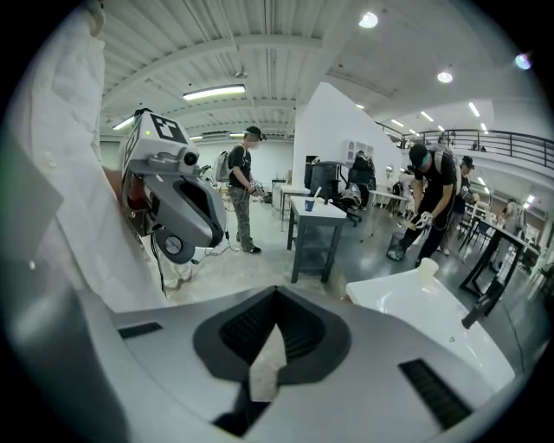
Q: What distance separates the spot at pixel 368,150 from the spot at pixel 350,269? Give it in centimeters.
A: about 413.7 centimeters
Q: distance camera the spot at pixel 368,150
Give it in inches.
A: about 134.8 inches
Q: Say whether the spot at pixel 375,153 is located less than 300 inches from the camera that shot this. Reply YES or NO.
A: YES
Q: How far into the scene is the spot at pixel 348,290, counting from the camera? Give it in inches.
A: about 16.9 inches
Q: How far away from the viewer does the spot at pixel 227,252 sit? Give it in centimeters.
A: about 178.2 centimeters
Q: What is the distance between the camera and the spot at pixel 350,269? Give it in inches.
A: about 46.2 inches
